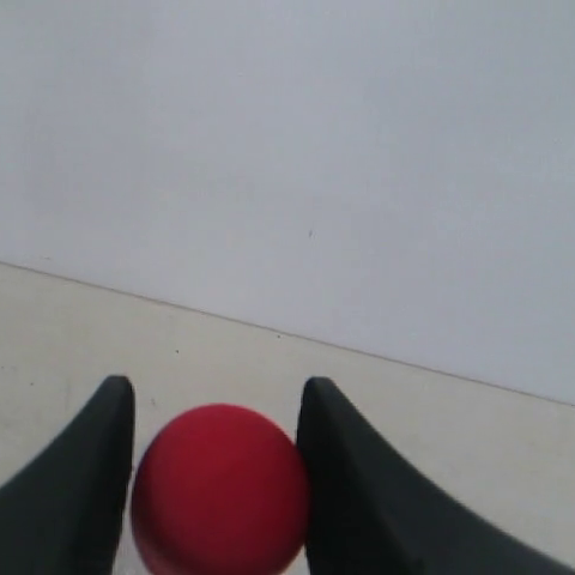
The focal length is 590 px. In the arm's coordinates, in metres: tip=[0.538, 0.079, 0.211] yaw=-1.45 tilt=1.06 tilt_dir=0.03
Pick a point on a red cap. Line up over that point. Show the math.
Red cap: at (221, 485)
Going straight down, the gripper lands at: (222, 421)
Gap right in the picture ≈ -0.003 m
Gap up in the picture ≈ -0.018 m
Picture right, in the arm's axes = (cos(yaw), sin(yaw)) = (cos(-1.45), sin(-1.45)) = (0.121, -0.993)
Picture up, in the arm's axes = (-sin(yaw), cos(yaw)) = (0.993, 0.121)
Move = gap right × picture right + gap up × picture up = -0.003 × (0.121, -0.993) + (-0.018) × (0.993, 0.121) = (-0.018, 0.001) m
New position = tip + move = (0.538, 0.079) + (-0.018, 0.001) = (0.520, 0.080) m
Distance to move = √((-0.018)² + 0.001²) = 0.018 m
Already lined up (within 0.02 m)? 0.018 < 0.02, so yes
